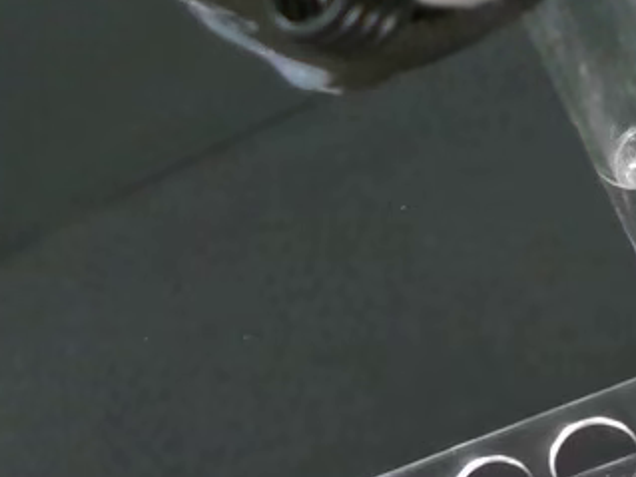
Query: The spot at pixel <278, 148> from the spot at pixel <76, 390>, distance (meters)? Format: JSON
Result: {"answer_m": 0.118}
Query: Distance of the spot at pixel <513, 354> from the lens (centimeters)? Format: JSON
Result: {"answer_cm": 37.3}
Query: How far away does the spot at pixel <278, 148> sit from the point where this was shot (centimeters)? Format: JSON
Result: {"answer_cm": 46.3}
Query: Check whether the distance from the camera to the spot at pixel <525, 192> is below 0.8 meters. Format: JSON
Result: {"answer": true}
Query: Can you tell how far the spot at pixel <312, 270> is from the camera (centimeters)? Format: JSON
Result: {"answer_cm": 42.3}
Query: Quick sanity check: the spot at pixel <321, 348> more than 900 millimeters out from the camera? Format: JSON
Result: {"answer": false}
